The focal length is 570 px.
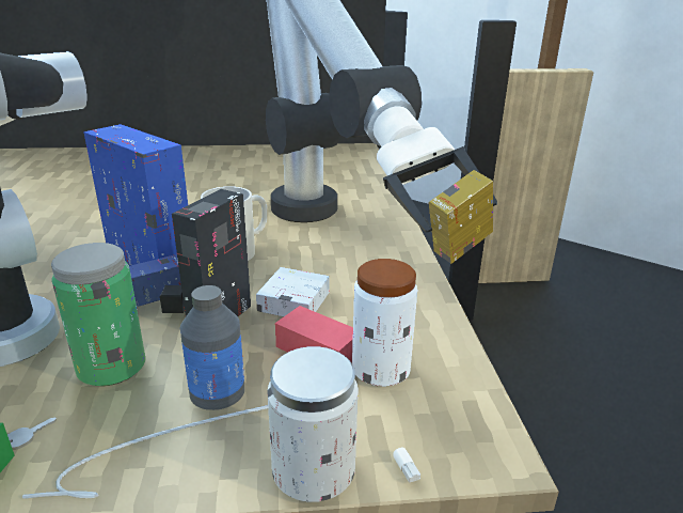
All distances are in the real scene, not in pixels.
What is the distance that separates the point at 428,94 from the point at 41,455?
8.447 ft

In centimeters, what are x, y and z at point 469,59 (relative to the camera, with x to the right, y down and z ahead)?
(59.2, -91.3, 263.5)

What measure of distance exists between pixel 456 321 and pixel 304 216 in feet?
1.27

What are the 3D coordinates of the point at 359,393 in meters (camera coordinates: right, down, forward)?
(0.020, 0.156, 0.648)

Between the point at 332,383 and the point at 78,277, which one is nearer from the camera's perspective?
the point at 332,383

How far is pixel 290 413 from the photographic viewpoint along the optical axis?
47.1 centimetres

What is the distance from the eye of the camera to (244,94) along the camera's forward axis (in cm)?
142.9

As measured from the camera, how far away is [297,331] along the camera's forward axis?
690 mm

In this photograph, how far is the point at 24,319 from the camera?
27.58 inches

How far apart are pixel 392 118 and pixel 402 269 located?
26.3 centimetres

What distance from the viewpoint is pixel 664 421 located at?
5.362ft

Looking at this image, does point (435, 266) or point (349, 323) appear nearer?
point (349, 323)

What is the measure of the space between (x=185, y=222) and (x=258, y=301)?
6.84 inches

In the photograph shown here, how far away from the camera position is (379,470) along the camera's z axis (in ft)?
1.81

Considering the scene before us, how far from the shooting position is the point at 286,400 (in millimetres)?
468

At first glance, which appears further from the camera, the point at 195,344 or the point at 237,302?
the point at 237,302

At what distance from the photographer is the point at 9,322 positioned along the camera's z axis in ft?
2.24
